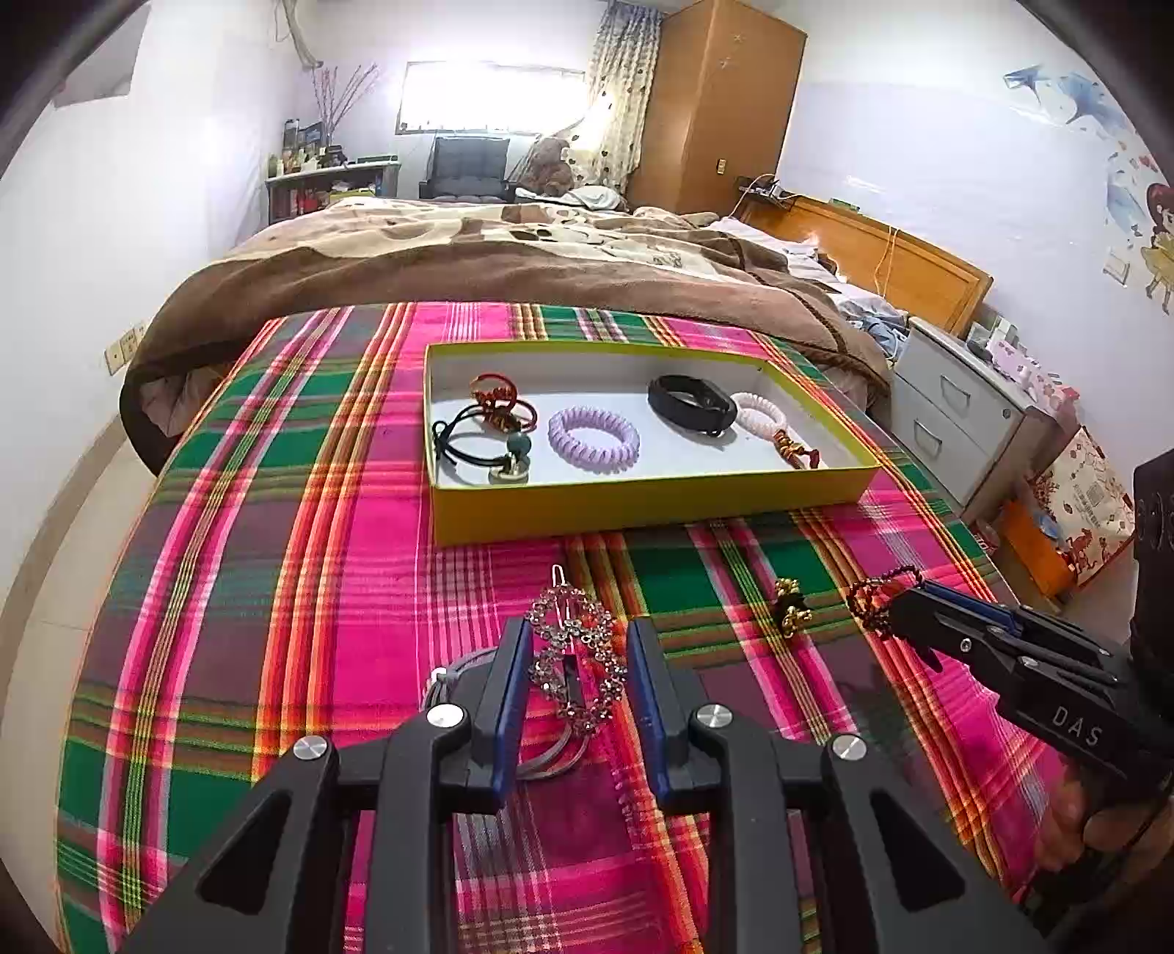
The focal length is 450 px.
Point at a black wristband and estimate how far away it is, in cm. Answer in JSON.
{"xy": [711, 412], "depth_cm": 28.4}
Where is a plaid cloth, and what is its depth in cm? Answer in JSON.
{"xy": [283, 597], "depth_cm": 15.7}
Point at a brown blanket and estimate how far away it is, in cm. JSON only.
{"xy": [360, 249], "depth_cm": 68.8}
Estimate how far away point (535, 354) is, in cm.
29.8
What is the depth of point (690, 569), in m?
0.210
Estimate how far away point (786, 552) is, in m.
0.229
